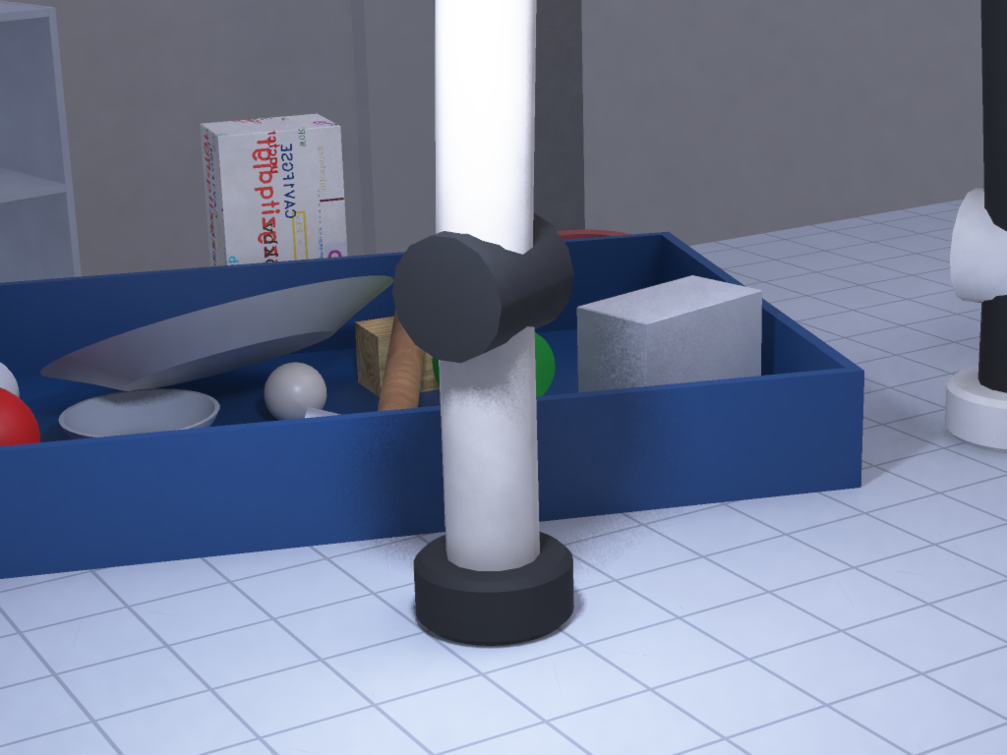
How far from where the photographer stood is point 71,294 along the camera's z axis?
140.0 centimetres

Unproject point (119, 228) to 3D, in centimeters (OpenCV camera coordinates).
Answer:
(-84.9, -33.0, 413.1)

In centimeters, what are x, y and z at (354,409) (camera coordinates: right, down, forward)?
(-10.5, 2.2, 131.1)

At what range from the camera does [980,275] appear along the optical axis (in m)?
1.18

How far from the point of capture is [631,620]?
38.09 inches

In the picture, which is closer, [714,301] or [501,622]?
[501,622]

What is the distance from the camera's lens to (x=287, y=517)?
107.0 centimetres

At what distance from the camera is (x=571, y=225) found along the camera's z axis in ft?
13.28

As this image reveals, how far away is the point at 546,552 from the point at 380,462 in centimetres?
14.7

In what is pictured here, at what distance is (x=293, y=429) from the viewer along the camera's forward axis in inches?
41.56

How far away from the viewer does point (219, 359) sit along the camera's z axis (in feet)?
4.06

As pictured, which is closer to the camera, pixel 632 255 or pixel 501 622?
pixel 501 622

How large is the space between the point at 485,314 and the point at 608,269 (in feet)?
1.99

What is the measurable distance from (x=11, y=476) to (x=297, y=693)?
0.777ft

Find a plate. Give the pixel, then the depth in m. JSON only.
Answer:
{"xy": [219, 336], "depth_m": 1.183}

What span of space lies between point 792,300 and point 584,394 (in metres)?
0.52

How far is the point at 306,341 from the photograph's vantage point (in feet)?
4.21

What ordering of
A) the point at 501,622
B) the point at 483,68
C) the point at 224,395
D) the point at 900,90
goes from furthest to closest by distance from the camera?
the point at 900,90 > the point at 224,395 > the point at 501,622 > the point at 483,68
